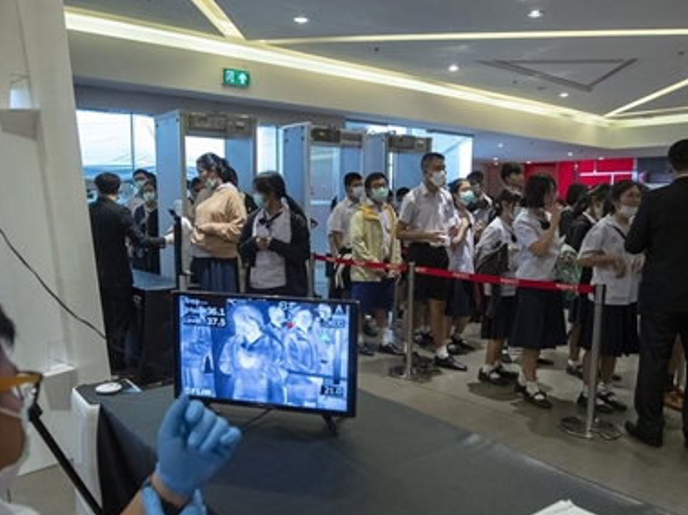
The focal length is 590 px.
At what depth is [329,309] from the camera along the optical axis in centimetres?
162

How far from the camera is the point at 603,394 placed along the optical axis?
4.06 metres

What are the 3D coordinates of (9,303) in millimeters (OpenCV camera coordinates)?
(-1634, 230, 2772)

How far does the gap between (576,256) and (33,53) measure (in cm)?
332

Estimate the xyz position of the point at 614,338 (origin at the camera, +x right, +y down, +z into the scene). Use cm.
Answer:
(170, 52, 377)

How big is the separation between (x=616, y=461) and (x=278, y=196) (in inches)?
116

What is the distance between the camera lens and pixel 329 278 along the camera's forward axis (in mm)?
6098

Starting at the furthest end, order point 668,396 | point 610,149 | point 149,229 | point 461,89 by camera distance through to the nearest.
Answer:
1. point 610,149
2. point 461,89
3. point 149,229
4. point 668,396

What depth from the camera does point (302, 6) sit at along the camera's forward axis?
6162 millimetres

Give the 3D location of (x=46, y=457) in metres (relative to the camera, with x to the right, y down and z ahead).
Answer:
(-1.56, 1.05, 2.90)

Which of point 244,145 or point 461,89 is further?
point 461,89

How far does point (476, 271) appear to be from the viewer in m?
4.82

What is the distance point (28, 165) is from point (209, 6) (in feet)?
14.0

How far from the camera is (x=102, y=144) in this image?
7677 mm

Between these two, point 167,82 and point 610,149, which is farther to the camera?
point 610,149

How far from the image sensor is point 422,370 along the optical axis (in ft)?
15.8

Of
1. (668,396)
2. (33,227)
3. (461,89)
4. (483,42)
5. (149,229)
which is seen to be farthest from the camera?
(461,89)

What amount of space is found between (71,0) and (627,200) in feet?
17.7

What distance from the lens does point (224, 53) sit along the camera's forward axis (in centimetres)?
784

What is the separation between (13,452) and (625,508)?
1.18 metres

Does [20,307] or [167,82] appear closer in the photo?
[20,307]

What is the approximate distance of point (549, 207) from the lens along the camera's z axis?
4.14 m

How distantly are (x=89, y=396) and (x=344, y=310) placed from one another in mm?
1048
